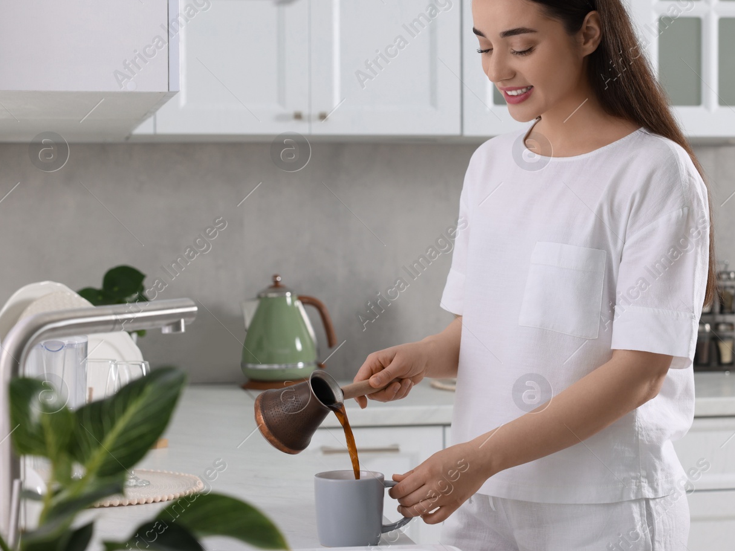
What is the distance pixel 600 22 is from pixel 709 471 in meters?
1.30

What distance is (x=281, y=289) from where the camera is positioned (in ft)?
7.59

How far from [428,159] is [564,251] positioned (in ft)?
4.68

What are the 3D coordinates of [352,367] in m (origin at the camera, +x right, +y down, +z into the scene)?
(-0.04, 0.26, 2.52)

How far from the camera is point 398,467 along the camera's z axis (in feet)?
6.61

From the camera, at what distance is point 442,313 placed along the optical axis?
101 inches

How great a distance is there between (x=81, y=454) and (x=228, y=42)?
184cm

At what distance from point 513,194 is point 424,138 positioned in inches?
41.7

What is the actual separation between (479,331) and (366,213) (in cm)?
132

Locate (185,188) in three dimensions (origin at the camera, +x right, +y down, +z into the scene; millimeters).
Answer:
(-492, -235, 2456)

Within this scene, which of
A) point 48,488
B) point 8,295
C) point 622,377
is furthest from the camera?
point 8,295

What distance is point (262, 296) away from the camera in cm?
231

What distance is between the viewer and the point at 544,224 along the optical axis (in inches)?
46.8

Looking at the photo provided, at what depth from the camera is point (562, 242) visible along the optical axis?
116cm

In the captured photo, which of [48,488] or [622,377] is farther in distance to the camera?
[622,377]

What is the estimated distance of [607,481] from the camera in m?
1.13

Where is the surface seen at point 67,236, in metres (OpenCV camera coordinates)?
(-0.80, -0.10, 2.42)

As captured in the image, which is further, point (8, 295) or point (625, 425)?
point (8, 295)

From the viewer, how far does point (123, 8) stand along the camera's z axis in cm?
124

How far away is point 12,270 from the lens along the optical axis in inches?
94.5

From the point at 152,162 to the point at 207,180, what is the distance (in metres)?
0.15

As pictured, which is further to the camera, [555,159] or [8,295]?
[8,295]

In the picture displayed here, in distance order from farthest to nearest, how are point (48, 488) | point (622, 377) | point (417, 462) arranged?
1. point (417, 462)
2. point (622, 377)
3. point (48, 488)
